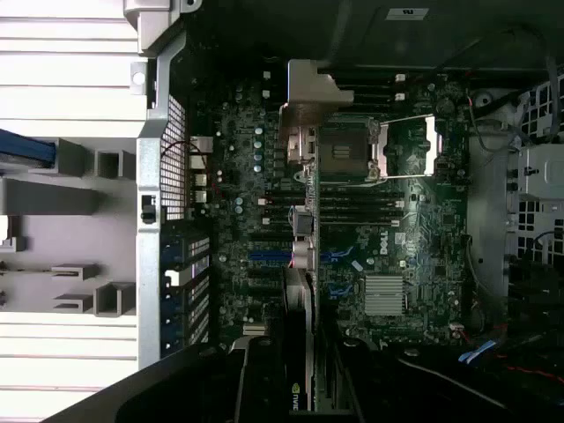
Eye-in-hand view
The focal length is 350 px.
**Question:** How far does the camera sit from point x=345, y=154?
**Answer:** It's about 38 centimeters away.

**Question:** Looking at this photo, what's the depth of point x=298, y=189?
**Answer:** Depth: 38 centimeters.

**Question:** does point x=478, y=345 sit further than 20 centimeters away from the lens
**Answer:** Yes.

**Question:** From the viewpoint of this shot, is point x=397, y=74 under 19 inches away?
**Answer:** Yes.

